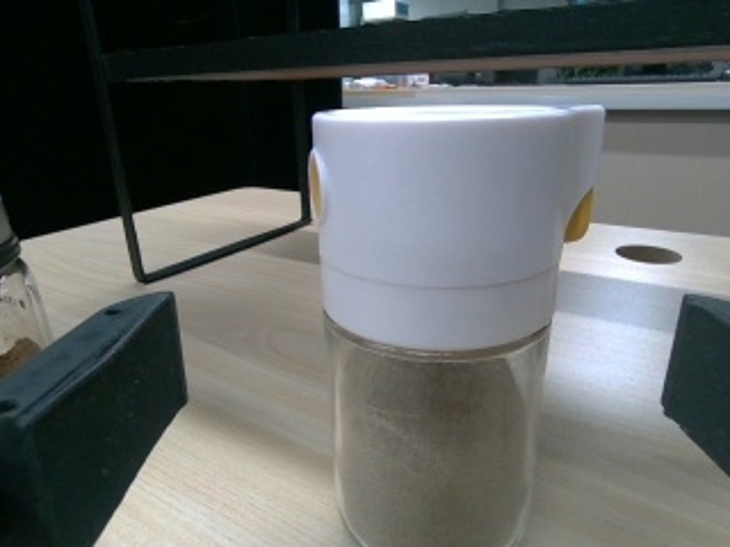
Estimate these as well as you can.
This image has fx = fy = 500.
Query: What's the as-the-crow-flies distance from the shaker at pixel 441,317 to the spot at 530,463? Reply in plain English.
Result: My estimate is 73 millimetres.
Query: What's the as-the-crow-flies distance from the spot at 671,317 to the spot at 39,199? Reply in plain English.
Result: My estimate is 1195 millimetres.
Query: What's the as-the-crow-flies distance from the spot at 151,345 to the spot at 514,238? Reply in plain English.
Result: My estimate is 81 millimetres.
